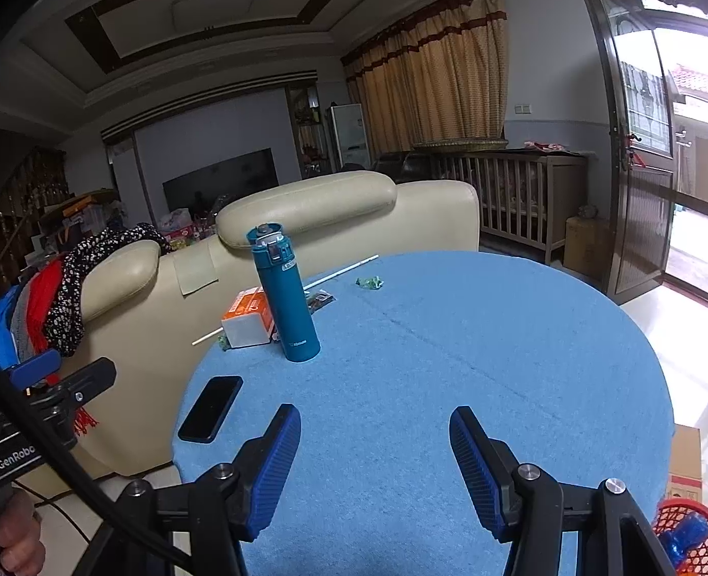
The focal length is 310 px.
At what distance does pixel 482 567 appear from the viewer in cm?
17.4

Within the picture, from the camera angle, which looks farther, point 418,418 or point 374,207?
point 374,207

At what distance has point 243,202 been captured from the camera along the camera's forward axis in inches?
31.40

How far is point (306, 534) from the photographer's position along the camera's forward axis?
24.0 centimetres

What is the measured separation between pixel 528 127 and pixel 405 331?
2.714 meters

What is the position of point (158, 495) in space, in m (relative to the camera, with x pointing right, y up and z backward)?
(-0.058, -0.057, -0.062)

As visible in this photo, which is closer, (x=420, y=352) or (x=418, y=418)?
(x=418, y=418)

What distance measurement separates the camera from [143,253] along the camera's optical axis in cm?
68.4

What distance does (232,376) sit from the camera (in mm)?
502

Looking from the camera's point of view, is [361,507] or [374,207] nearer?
[361,507]

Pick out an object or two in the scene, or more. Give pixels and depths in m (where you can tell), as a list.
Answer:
- red mesh basket (698, 553)
- round blue table (469, 375): 0.414 m
- long white stick (339, 272): 0.858 m
- cardboard box (685, 464)
- small green wrapper (370, 282): 0.747 m

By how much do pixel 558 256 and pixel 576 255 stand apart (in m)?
0.178

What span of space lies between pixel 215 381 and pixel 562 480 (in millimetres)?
537

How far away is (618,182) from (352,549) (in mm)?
1784

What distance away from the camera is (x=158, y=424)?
0.782 meters

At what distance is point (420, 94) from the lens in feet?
10.446

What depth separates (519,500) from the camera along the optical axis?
5.8 cm

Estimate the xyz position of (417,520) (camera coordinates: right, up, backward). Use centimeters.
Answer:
(5.9, -22.4, -23.8)
